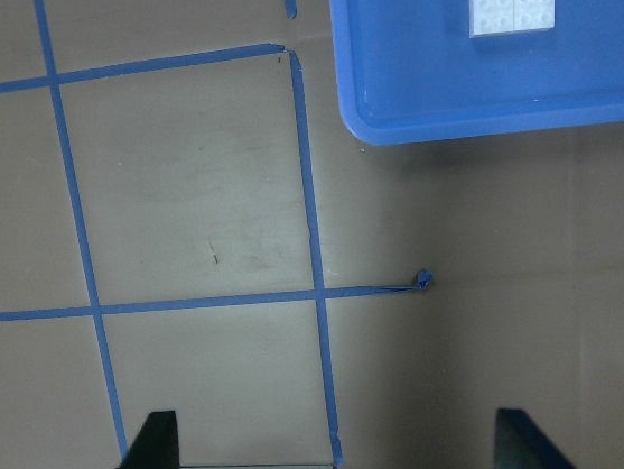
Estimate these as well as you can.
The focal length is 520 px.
The range from the camera to point 394,412 is 54.5 cm.
Relative to the camera, point 448,351 sits at a depth of 52.4 cm.
Point 586,421 lies at a distance from point 394,412 of about 18.8 cm.
The z-distance from the camera to point 142,176 is 52.0 cm.
Point 322,193 appears at a camera distance of 50.5 cm.
The image puts point 586,421 at a depth of 52.4 cm.
The Euclidean distance from point 445,285 to point 465,185 measures 9.9 cm.
